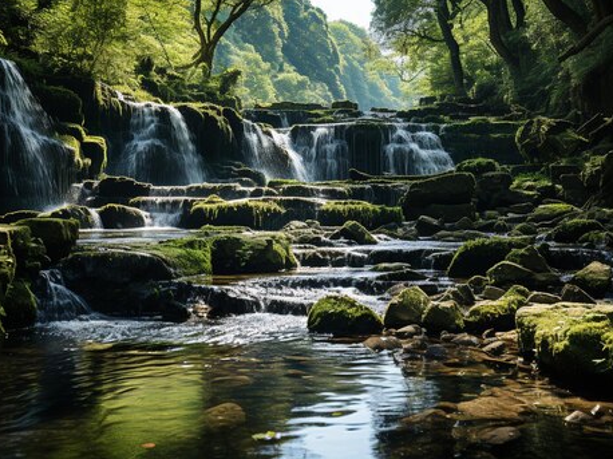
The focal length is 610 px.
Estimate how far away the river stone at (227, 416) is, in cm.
443.8
